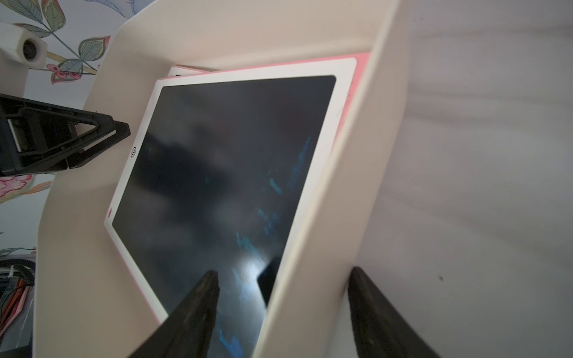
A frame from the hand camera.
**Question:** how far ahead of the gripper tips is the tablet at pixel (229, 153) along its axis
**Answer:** Approx. 6.8 cm.

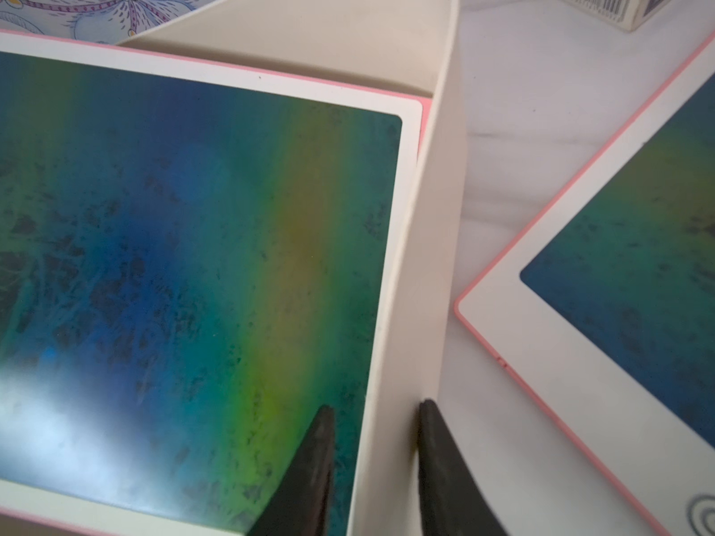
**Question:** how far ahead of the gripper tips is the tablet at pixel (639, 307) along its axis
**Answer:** Approx. 2.7 cm.

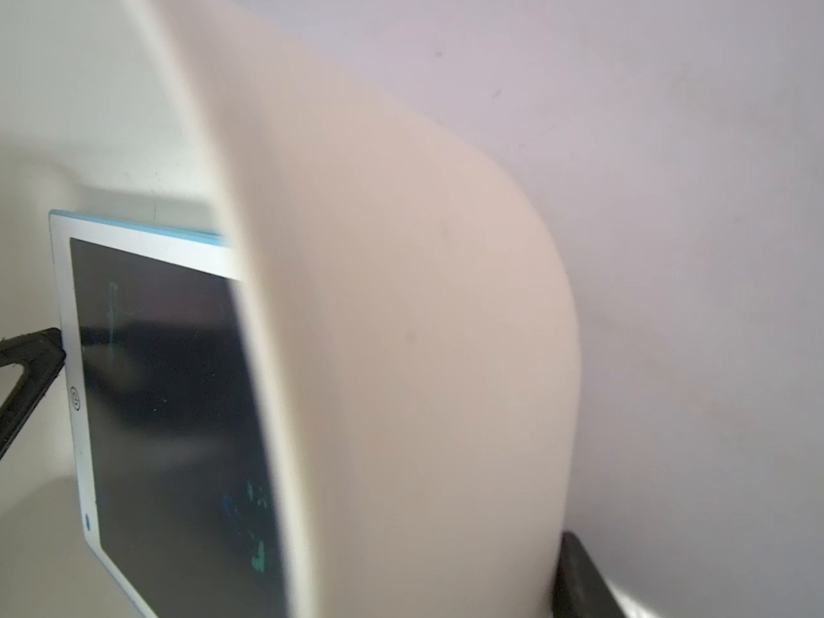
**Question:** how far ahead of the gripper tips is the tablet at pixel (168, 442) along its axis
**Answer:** Approx. 7.2 cm.

